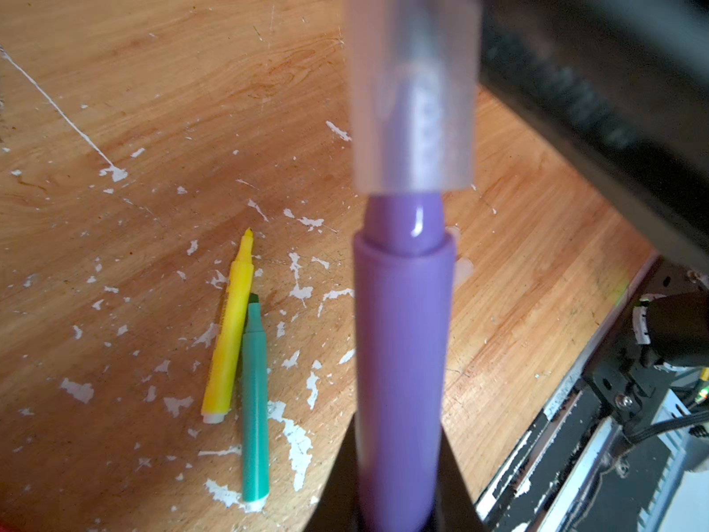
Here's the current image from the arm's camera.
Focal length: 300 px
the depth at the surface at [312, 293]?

About 24.0 cm from the camera.

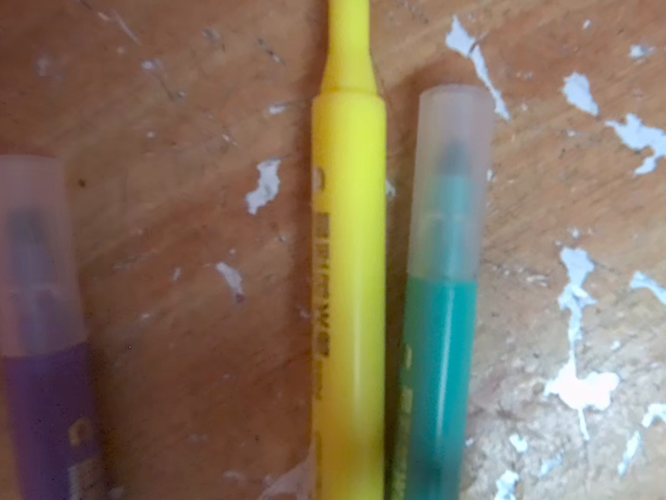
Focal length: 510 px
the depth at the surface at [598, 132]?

About 11.1 cm from the camera.

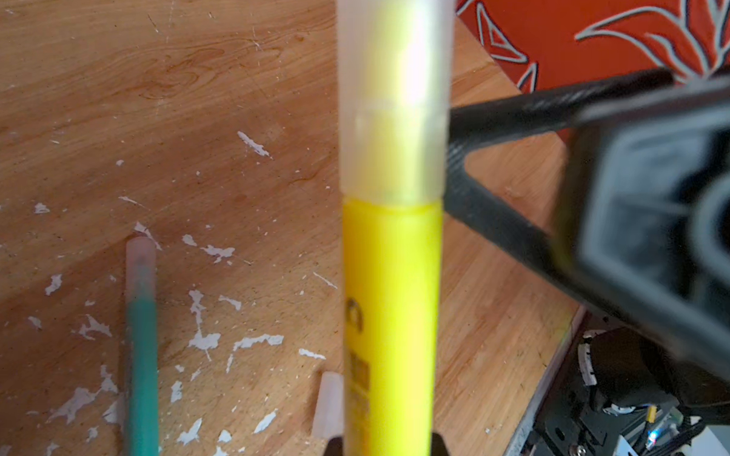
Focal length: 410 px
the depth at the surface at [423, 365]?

About 6.1 cm from the camera.

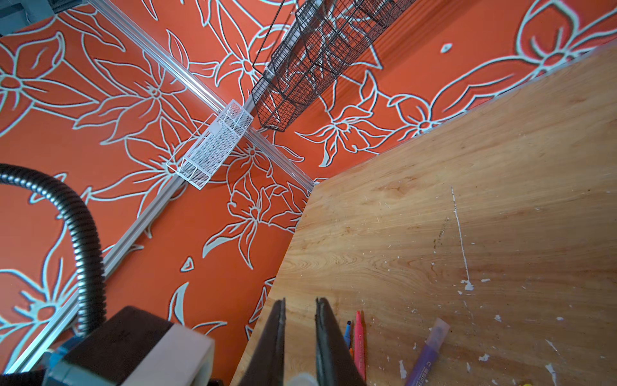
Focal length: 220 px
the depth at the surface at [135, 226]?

About 57.5 cm from the camera.

